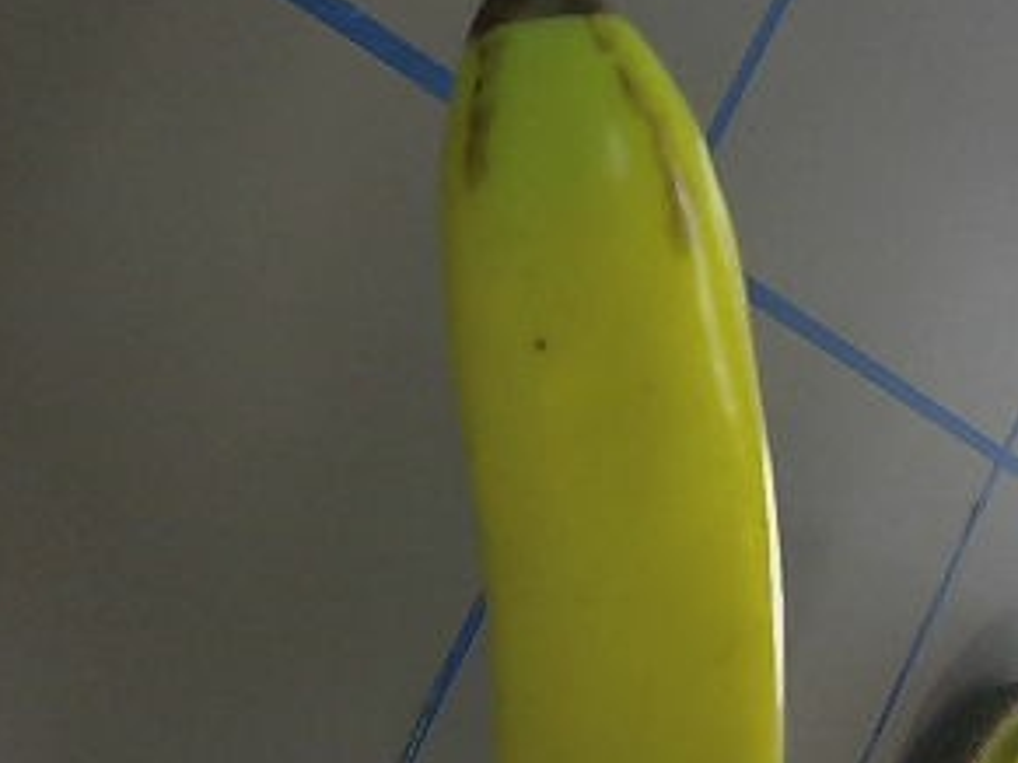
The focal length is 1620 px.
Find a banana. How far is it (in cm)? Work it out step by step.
Location: (599, 330)
Edges: (475, 489), (772, 484)
Size in the image = √((772 - 475)² + (489 - 484)²) = 297 px
Real size ≈ 3.3 cm
Distance = focal length × real size / size in the image = 1620 × 3.3 / 297 = 18.0 cm
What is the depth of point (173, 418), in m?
0.513
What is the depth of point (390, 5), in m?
0.529
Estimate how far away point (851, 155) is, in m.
0.756
